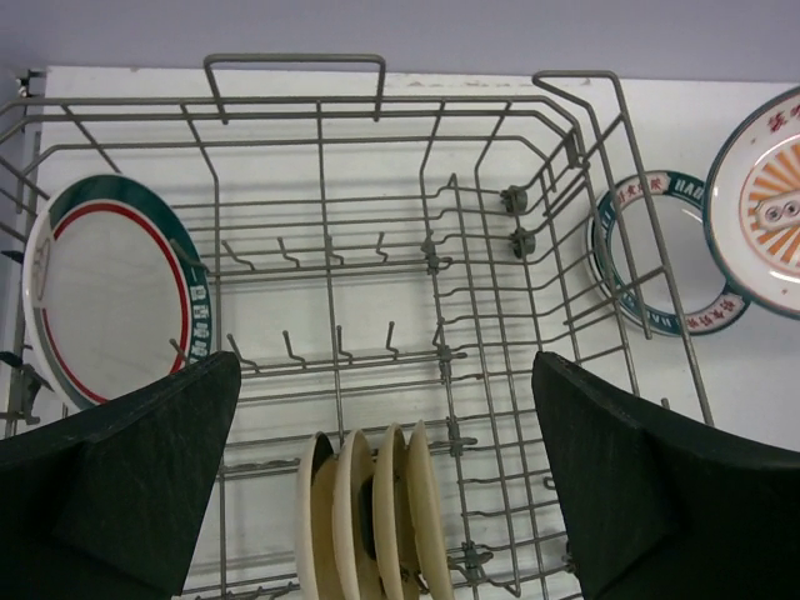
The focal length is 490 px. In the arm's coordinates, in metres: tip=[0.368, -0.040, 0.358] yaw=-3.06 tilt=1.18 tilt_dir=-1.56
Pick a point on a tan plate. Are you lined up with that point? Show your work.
Tan plate: pixel (398, 563)
Where the gripper would land, going straight down: (344, 423)
Error right in the picture ≈ 0.030 m
Error up in the picture ≈ -0.095 m
Picture right, in the arm's axes = (cos(yaw), sin(yaw)) = (cos(-3.06), sin(-3.06)) = (-0.997, -0.082)
Picture up, in the arm's axes = (-sin(yaw), cos(yaw)) = (0.082, -0.997)
Move = error right * picture right + error up * picture up = 0.030 * (-0.997, -0.082) + (-0.095) * (0.082, -0.997) = (-0.038, 0.092) m
New position = tip + move = (0.368, -0.040) + (-0.038, 0.092) = (0.330, 0.052) m
Length of the move = sqrt((-0.038)^2 + 0.092^2) = 0.100 m
Lined up (within 0.02 m)? 0.100 >= 0.02, so no
